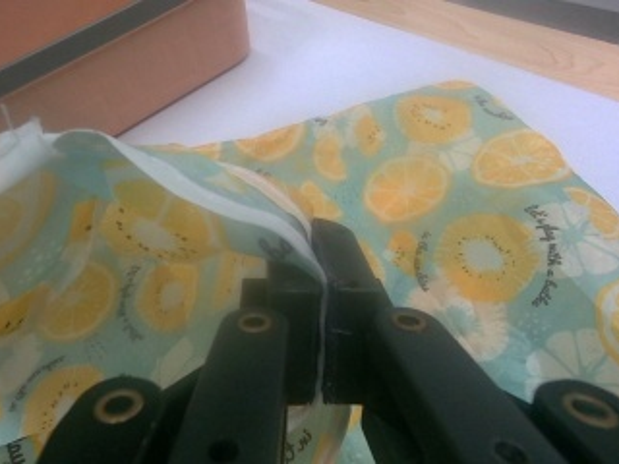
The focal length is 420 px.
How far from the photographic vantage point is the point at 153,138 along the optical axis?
31.9cm

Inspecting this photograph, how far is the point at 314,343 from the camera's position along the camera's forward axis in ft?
0.267

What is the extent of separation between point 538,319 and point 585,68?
0.275 metres

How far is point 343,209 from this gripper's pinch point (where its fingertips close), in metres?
0.101

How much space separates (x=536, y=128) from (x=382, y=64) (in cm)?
12.7

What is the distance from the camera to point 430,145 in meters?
0.215

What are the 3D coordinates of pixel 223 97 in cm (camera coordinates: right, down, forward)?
(-7.2, -11.1, 34.2)

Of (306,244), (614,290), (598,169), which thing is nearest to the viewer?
(306,244)

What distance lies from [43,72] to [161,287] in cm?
19.3

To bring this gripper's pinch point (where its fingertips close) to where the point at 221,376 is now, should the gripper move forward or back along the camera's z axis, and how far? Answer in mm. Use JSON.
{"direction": "back", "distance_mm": 55}

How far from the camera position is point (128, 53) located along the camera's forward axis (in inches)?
11.26

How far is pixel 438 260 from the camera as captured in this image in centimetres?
19.0

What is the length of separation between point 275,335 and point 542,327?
0.420 ft

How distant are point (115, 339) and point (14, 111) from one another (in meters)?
0.194

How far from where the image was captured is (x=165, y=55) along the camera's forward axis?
1.006 ft

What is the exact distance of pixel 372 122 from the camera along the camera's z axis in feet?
0.746

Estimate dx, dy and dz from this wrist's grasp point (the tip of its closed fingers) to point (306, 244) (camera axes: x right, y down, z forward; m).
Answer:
(0.002, -0.004, -0.018)

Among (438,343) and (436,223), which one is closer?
(438,343)

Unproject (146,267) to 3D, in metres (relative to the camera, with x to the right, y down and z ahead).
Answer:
(-0.064, 0.014, 0.159)

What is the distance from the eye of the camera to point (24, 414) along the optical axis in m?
0.147

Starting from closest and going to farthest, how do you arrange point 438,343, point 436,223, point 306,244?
point 438,343 → point 306,244 → point 436,223

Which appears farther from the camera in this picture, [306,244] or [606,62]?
[606,62]

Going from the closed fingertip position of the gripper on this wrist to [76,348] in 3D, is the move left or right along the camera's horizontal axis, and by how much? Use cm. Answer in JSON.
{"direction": "left", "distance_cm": 8.9}

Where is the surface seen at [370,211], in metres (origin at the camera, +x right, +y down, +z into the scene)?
(0.029, -0.010, 0.207)

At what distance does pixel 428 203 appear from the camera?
20.1 centimetres

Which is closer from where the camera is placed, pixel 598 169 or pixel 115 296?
pixel 115 296

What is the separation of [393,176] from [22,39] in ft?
1.324
